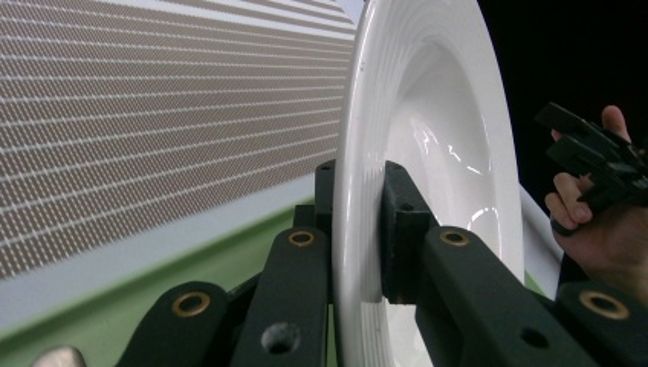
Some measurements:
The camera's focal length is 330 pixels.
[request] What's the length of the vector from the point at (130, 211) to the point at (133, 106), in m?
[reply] 0.065 m
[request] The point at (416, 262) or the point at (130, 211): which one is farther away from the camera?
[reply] the point at (130, 211)
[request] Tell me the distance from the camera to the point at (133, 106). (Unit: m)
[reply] 0.177 m
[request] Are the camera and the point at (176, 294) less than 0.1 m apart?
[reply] yep
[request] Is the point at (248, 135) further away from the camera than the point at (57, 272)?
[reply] yep
